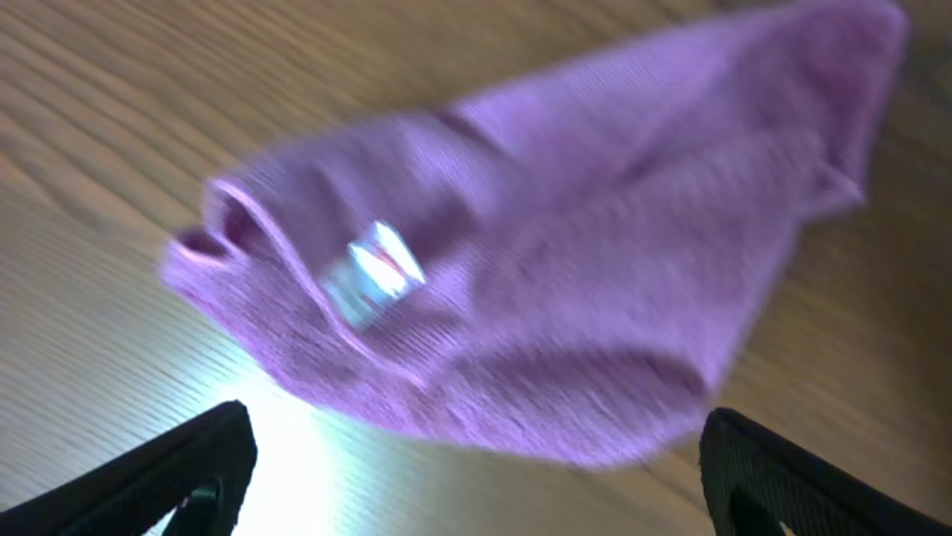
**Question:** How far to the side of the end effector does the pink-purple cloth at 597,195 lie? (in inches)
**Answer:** Approximately 2.2 inches to the right.

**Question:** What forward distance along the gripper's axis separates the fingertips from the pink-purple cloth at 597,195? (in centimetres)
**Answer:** It's 14.0 centimetres.

